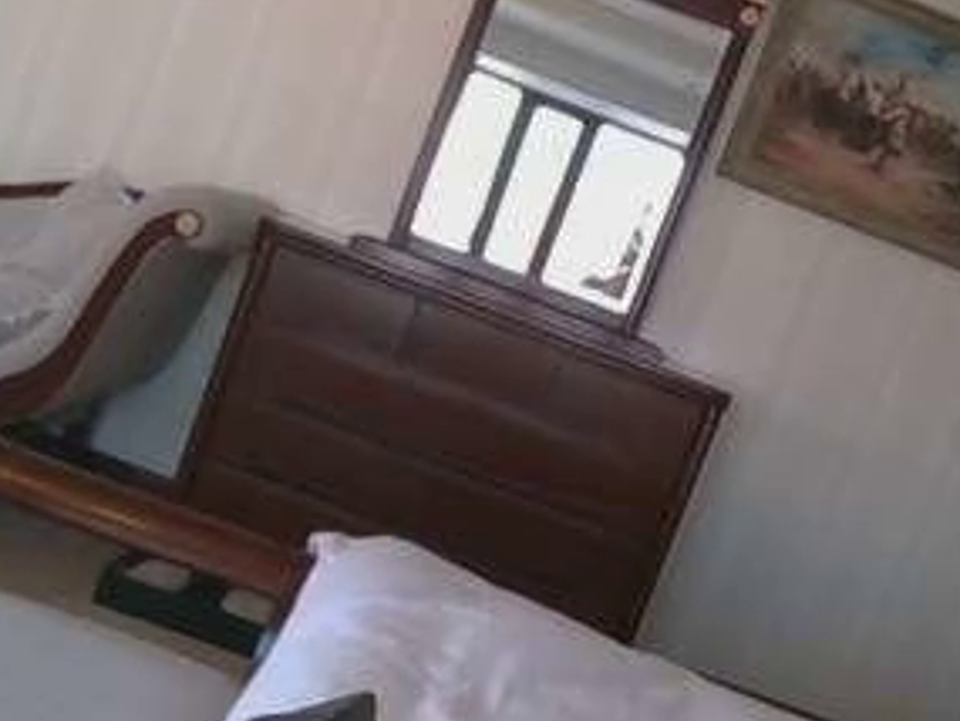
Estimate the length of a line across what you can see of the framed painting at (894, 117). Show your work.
Actual size: about 60.1 cm
Endpoints: (852, 223), (937, 11)
Size in pixels = sqrt((937 - 852)^2 + (223 - 11)^2) = 228 px
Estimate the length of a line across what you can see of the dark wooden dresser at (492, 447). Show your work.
Actual size: about 114.5 cm
Endpoints: (219, 356), (682, 511)
Size in pixels = sqrt((682 - 219)^2 + (511 - 356)^2) = 488 px
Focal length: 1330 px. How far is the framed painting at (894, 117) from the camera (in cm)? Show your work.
Distance = focal length * actual size / size in pixels = 1330 * 60.1 / 228 = 350.6 cm
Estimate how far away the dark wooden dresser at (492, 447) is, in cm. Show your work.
Distance = focal length * actual size / size in pixels = 1330 * 114.5 / 488 = 312.1 cm
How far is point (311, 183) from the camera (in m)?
3.52
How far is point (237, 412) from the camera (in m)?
3.10
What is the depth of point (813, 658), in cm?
371.1
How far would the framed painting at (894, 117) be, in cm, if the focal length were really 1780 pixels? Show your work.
Distance = focal length * actual size / size in pixels = 1780 * 60.1 / 228 = 469.2 cm
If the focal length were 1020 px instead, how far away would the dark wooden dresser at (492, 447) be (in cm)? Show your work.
Distance = focal length * actual size / size in pixels = 1020 * 114.5 / 488 = 239.3 cm
